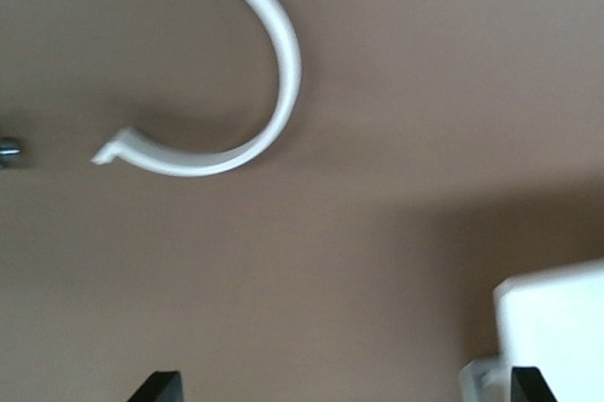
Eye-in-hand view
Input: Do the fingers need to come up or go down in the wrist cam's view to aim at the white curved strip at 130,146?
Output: It has to go up to point at the white curved strip at 130,146.
